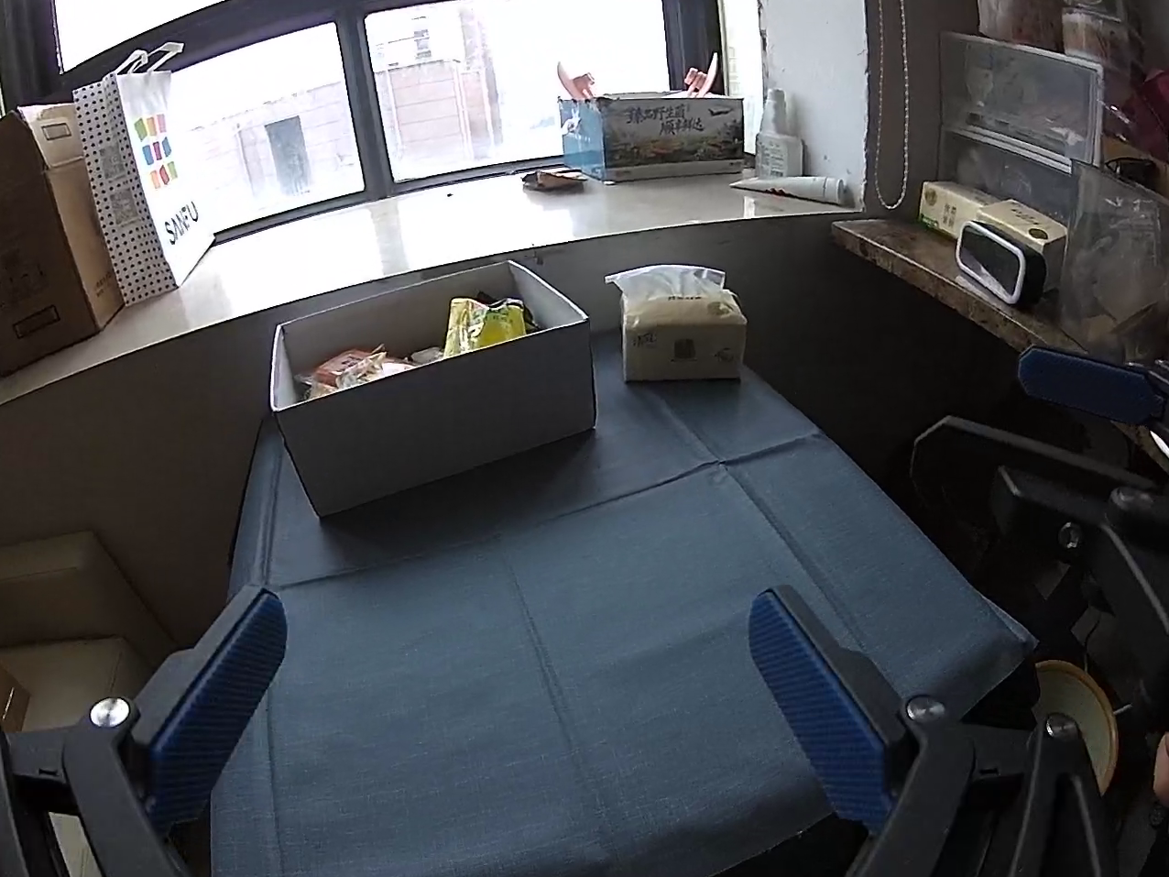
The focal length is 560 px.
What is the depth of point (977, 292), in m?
0.502
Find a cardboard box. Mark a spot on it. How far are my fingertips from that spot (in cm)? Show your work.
Where the fingertips would meet: pixel (520, 574), depth ~ 13.1 cm
Cardboard box: pixel (427, 423), depth ~ 49.4 cm
Forward = object depth - fingertip depth = 49.4 - 13.1 = 36.3 cm
Right of the fingertips ~ -8.3 cm
Down from the fingertips ~ -3.8 cm
Distance = sqrt(forward**2 + right**2 + down**2) = sqrt(36.3**2 + (-8.3)**2 + (-3.8)**2) = 37.4 cm
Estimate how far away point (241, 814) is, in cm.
26.9
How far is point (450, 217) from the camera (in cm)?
84.9
